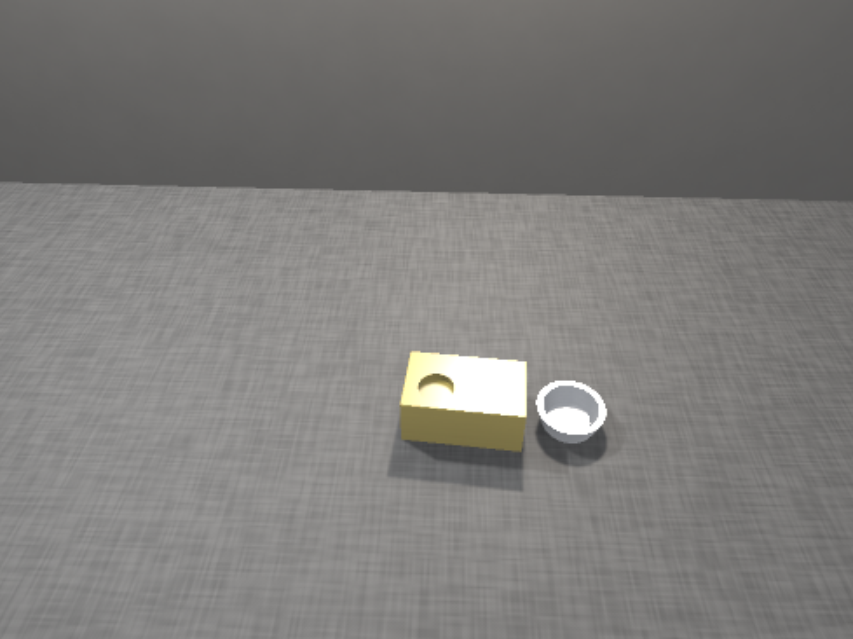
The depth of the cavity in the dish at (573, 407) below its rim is 1.5 cm.
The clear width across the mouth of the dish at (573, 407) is 4.3 cm.
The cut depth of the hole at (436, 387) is 0.6 cm.
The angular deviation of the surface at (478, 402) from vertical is 89°.
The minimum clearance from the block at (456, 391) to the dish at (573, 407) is 1.0 cm.
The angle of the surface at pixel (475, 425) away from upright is 0°.
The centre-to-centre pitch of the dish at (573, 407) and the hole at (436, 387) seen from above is 10.4 cm.
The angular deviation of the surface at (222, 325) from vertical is 90°.
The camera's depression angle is 43°.
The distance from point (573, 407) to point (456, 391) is 10.3 cm.
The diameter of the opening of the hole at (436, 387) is 2.7 cm.
